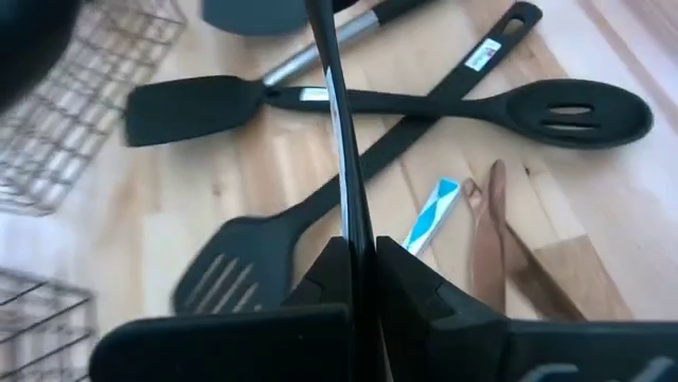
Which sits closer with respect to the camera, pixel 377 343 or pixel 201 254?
pixel 377 343

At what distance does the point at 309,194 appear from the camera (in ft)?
0.848

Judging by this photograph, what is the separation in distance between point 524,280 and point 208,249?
0.684ft

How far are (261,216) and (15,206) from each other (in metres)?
0.283

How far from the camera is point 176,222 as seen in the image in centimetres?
28.1

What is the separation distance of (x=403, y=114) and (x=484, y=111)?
2.18 inches

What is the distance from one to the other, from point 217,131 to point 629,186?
28.9 centimetres

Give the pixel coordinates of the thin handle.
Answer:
[338,126]

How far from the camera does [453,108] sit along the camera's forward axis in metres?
0.236

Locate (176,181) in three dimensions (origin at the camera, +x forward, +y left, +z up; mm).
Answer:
(295, 142, 11)

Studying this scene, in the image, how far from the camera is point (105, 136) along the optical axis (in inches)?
13.26

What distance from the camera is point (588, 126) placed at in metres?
0.218

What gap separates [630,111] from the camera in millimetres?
203

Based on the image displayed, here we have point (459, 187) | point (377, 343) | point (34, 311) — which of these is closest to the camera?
point (377, 343)

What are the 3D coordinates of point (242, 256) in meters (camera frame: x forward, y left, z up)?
(0.231, 0.067, -0.042)

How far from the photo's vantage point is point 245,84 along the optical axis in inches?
11.89

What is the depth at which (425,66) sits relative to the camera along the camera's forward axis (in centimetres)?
27.2

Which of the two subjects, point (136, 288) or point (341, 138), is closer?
point (341, 138)
